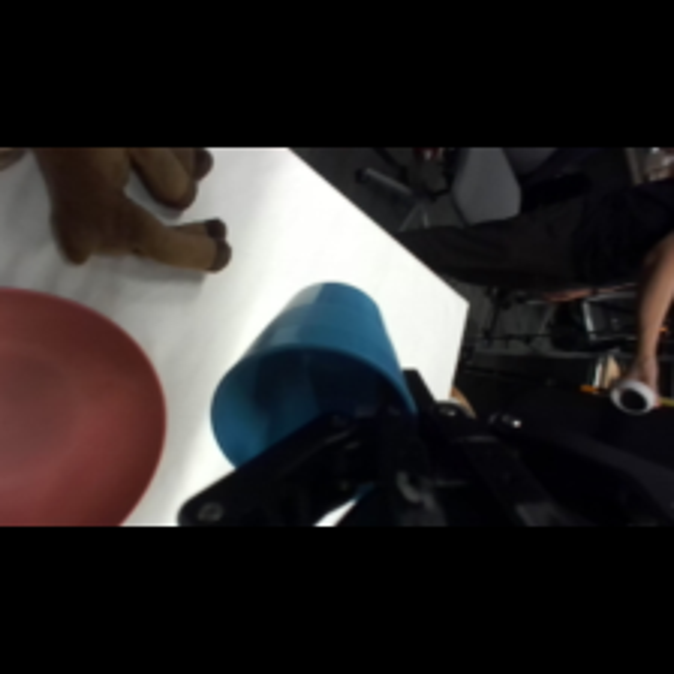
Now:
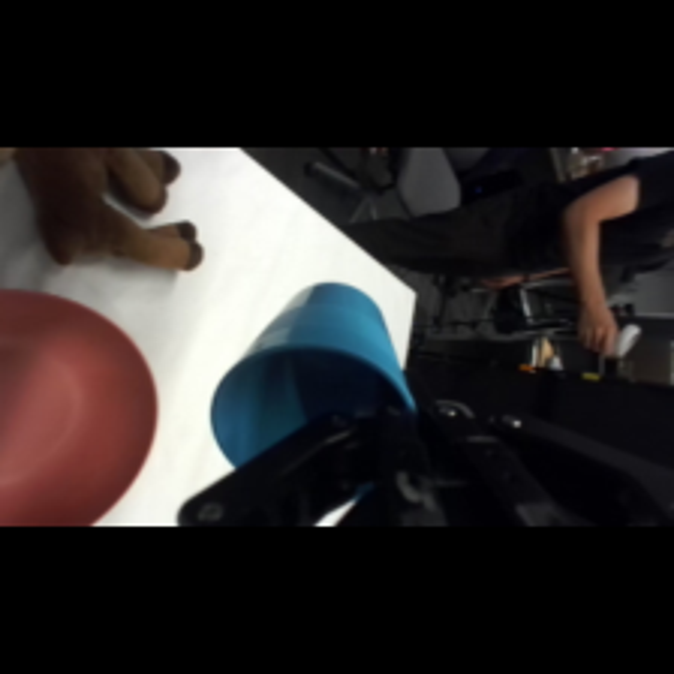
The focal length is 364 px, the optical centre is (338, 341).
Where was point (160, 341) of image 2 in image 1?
[182, 350]
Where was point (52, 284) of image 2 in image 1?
[66, 286]
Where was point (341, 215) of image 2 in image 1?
[392, 221]
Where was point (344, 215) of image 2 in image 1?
[395, 221]
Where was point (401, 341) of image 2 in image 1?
[450, 355]
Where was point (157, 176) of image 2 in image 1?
[187, 169]
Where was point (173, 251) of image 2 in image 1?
[196, 250]
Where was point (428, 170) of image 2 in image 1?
[487, 173]
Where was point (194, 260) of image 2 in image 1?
[220, 260]
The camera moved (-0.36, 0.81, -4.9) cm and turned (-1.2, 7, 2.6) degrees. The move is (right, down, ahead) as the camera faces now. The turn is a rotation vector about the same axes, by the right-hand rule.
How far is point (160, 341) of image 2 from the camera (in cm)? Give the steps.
In image 1: (182, 350)
Lens distortion: small
With the camera's turn undone = (182, 350) rotated by (1.2, -7, -2.6) degrees = (127, 351)
Shift in x = 127 - 160 = -33 px
Pixels from centre = 127 - 338 = -211 px
Depth = (focal length * move right - pixels from centre * move ahead) / shift = (364 * (-0.36) - (-211) * (-4.9)) / (-33) = (-131.04 - 1033.9) / (-33) = -1164.94 / (-33) = 35.3 cm
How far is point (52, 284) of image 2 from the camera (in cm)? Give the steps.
In image 1: (66, 286)
Lens distortion: small
With the camera's turn undone = (66, 286) rotated by (1.2, -7, -2.6) degrees = (-15, 287)
Shift in x = -15 - 52 = -67 px
Pixels from centre = -15 - 338 = -353 px
Depth = (focal length * move right - pixels from centre * move ahead) / shift = (364 * (-0.36) - (-353) * (-4.9)) / (-67) = (-131.04 - 1729.7) / (-67) = -1860.74 / (-67) = 27.8 cm
